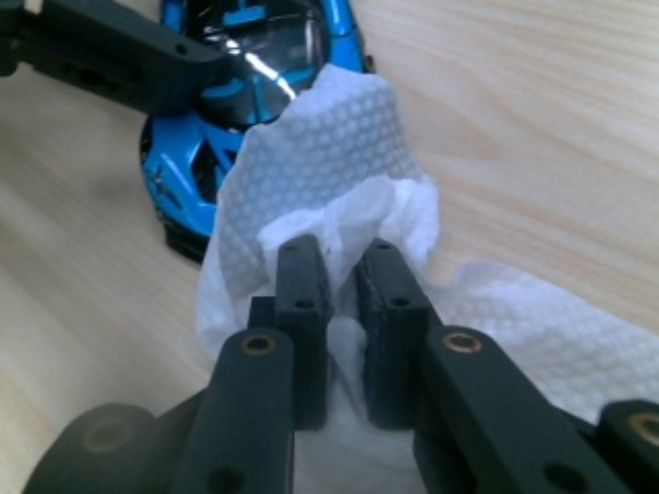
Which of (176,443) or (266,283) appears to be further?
(266,283)

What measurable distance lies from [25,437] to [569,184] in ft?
0.529

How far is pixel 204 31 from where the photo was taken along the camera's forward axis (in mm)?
129

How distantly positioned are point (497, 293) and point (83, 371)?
106 millimetres

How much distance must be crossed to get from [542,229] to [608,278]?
0.064ft

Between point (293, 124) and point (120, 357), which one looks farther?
point (120, 357)

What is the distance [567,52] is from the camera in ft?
0.500

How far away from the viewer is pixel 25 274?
130mm

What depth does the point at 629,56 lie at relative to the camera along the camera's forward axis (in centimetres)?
14.9

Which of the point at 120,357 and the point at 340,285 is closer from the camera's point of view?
the point at 340,285

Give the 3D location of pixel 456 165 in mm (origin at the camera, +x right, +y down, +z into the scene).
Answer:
(37, -24, 137)

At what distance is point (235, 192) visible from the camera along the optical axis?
0.093 meters

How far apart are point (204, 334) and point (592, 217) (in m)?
0.106

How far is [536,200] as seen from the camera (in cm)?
12.9

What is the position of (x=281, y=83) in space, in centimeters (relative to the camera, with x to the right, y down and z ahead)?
(-1.4, -4.5, 12.3)

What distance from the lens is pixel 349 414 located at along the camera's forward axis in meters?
0.082

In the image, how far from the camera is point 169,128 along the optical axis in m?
0.119
